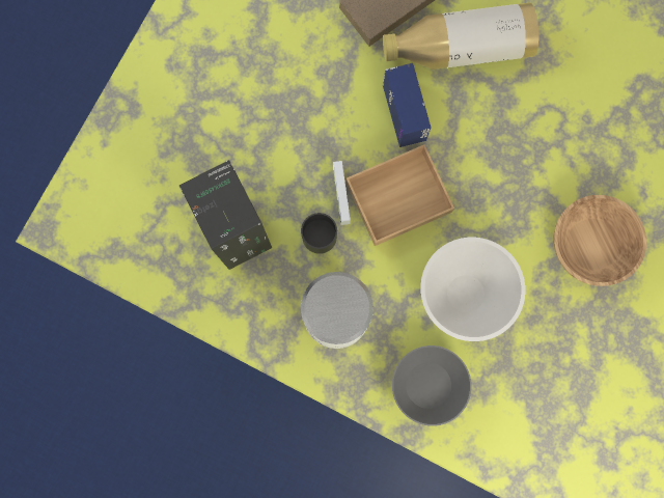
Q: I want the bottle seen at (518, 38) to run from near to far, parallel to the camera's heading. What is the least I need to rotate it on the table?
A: 82°
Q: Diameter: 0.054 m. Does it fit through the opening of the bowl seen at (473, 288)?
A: yes
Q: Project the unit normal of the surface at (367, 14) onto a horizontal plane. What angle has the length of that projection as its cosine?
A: 90°
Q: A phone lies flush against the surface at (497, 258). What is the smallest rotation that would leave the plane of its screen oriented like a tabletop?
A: 66°
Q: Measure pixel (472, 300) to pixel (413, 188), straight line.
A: 0.145 m
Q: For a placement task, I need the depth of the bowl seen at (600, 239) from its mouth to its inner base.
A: 0.029 m
